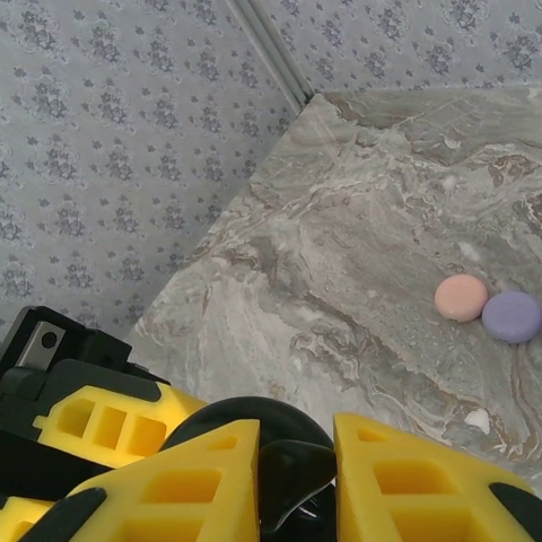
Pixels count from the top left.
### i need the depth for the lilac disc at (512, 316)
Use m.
0.387 metres.

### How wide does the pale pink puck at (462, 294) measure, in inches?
1.9 inches.

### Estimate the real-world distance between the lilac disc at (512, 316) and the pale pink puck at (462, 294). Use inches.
2.0 inches.

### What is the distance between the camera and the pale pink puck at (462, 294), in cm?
42.4 centimetres.

